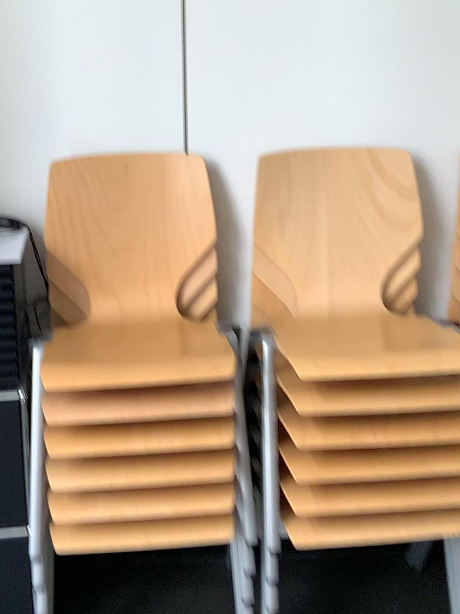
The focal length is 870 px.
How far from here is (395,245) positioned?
7.37 ft

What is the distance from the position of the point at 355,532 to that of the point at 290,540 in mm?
153

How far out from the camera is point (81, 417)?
73.3 inches

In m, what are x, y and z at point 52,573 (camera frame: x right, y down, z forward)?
(-0.50, 0.74, 2.51)

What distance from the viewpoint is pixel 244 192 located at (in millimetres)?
2252

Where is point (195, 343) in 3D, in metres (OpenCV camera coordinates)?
(-0.08, 0.09, 2.08)

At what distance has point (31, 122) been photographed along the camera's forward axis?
85.6 inches

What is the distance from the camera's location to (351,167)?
2221 mm

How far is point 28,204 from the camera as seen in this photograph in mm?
2238

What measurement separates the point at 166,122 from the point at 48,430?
2.75 ft

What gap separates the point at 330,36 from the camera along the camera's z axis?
2.16 m

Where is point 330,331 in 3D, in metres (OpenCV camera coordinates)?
(0.24, 0.06, 2.14)

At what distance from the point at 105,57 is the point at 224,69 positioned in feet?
0.99

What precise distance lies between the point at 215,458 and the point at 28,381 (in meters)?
0.49

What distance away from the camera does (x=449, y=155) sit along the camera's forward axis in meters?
2.29

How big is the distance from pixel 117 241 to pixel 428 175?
0.83m

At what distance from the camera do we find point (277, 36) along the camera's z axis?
7.07 feet
